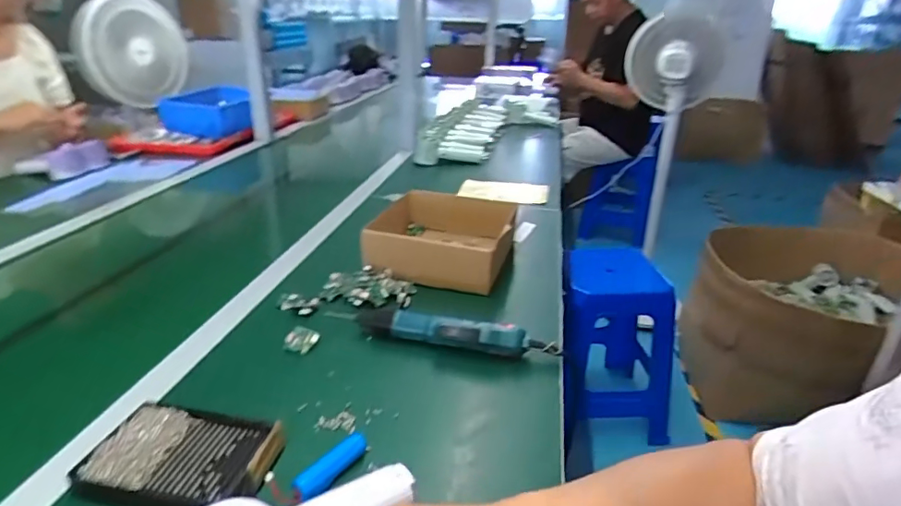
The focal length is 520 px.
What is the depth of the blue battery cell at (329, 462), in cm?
42.9
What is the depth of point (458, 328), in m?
0.581
